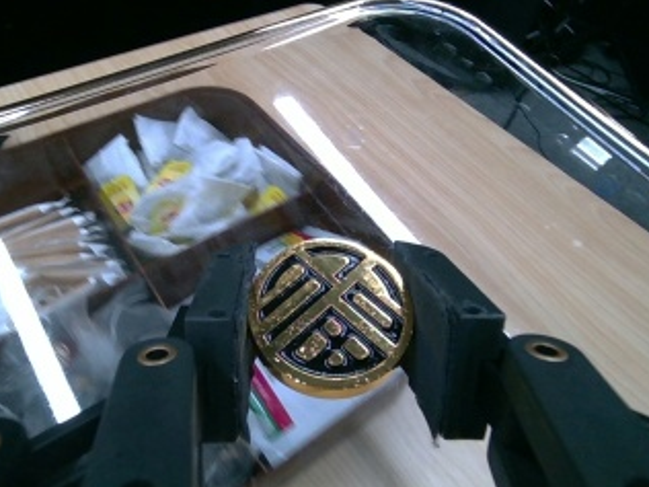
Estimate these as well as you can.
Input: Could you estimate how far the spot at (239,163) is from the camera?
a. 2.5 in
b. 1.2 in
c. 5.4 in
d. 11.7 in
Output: d
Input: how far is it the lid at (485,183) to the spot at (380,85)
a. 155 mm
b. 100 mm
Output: a
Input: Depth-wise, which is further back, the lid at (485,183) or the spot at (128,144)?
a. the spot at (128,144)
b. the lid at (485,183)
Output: b
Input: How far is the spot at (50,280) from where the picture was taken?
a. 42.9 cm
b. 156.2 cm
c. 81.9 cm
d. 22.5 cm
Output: d
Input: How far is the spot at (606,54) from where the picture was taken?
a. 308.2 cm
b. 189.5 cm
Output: b
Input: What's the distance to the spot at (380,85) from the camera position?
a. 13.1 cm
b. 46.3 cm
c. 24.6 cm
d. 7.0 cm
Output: b
